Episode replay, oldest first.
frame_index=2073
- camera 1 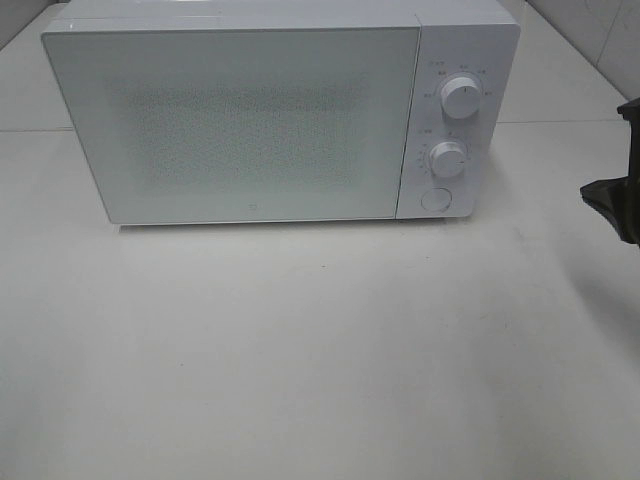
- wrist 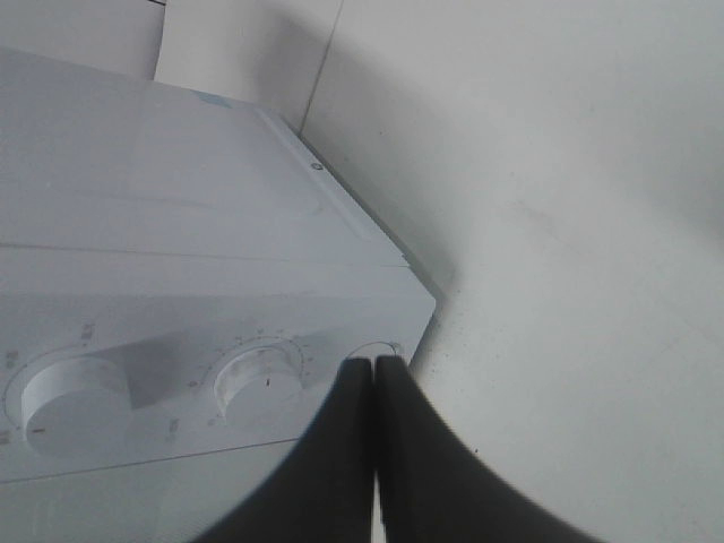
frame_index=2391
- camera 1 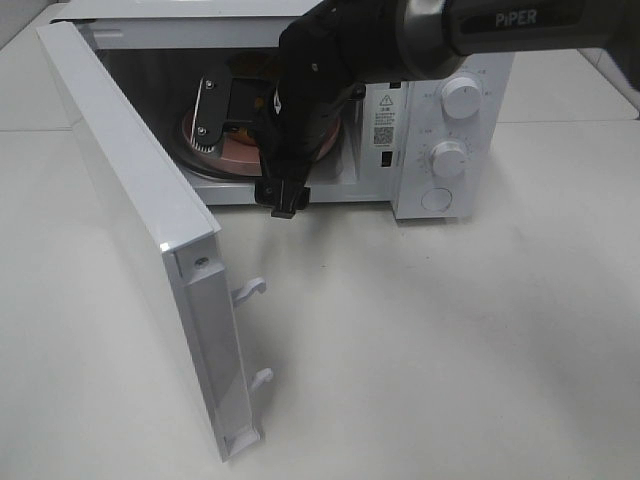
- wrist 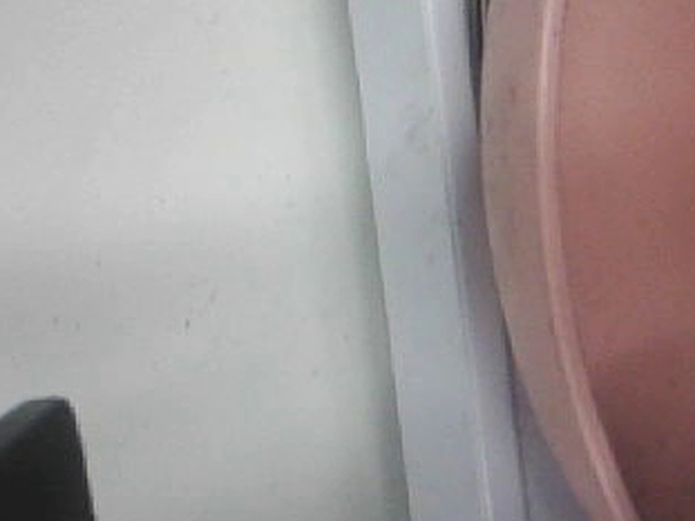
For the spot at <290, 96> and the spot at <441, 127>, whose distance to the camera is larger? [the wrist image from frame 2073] The spot at <290, 96>
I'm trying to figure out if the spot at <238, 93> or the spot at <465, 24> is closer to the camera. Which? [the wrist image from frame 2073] The spot at <465, 24>
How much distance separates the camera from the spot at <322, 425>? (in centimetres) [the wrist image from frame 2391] 21 cm
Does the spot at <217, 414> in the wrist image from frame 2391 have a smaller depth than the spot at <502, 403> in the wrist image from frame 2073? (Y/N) Y
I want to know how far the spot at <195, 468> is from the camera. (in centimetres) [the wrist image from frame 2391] 20 cm
